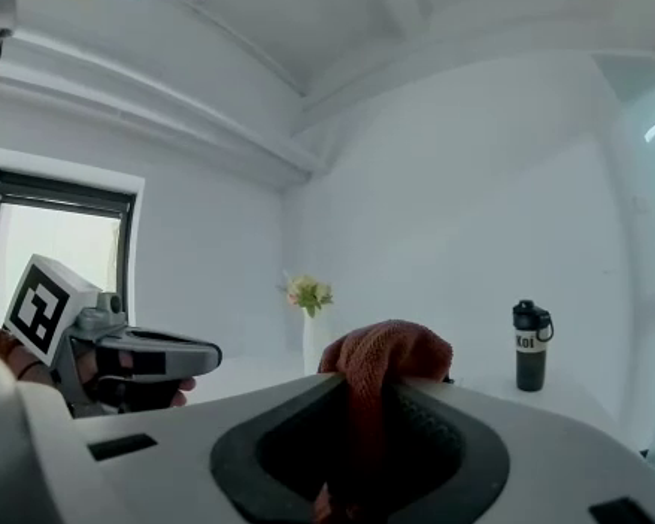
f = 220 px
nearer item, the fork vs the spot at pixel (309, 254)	not in view
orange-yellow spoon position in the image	not found
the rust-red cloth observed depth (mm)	97
